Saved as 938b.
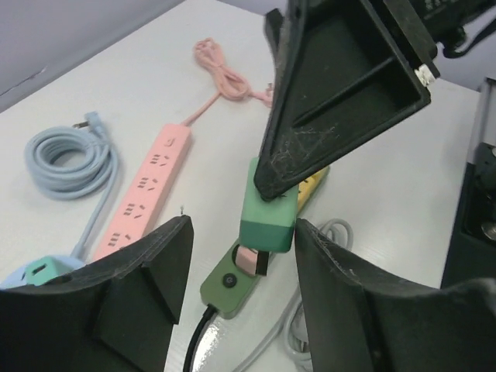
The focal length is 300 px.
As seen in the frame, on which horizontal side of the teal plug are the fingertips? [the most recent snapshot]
Right
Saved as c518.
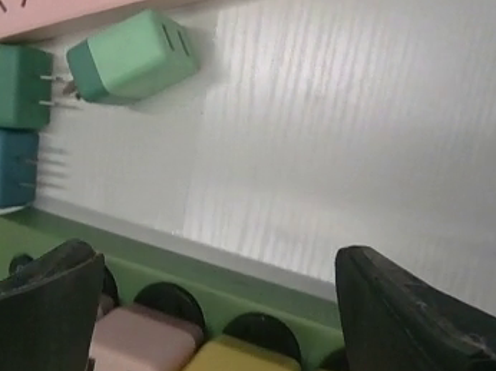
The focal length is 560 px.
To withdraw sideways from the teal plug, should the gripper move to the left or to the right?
Right
